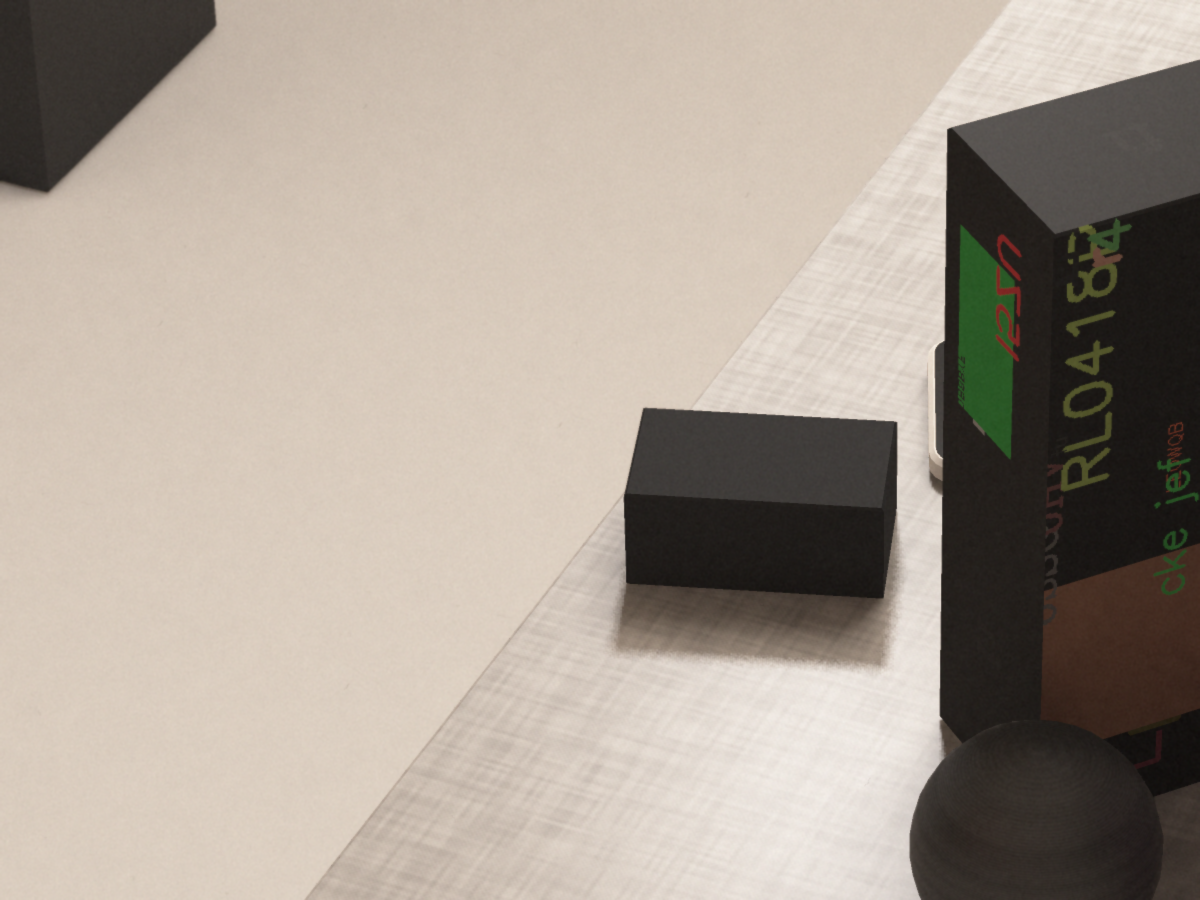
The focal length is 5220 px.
grip width for the box at x=761, y=502: 0.05 meters.
est. length of the box at x=761, y=502: 0.08 meters.
